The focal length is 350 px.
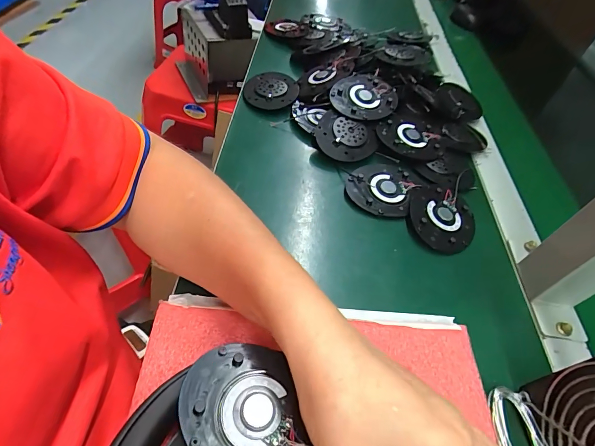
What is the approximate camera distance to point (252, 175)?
368 mm

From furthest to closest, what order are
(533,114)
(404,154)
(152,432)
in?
(533,114) → (404,154) → (152,432)

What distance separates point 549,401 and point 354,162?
25.7cm

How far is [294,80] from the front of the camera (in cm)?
46.4

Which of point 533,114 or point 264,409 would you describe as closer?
point 264,409

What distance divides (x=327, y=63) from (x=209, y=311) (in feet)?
1.186

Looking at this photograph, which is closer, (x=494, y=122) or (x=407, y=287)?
(x=407, y=287)

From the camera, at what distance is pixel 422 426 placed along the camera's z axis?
0.493 feet

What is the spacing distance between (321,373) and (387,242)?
18.6 centimetres

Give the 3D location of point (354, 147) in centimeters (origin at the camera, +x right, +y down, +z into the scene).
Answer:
(6.2, -8.4, 38.8)

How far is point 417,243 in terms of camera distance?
13.10 inches

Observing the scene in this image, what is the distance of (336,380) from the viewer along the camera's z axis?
0.526ft

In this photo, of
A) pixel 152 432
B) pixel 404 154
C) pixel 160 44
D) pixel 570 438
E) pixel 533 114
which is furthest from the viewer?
pixel 160 44

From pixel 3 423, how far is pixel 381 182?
0.332m

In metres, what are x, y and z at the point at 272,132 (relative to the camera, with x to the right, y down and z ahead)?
(-0.029, -0.106, 0.411)

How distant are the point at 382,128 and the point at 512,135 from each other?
0.871 meters

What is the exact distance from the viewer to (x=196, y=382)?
0.196 meters

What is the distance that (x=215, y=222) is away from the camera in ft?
0.757

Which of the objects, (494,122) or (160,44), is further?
(160,44)

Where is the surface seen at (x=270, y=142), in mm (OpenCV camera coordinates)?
(-30, -91, 398)

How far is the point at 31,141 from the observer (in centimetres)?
19.1

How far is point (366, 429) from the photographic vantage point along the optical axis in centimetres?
15.2

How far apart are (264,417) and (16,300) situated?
141mm
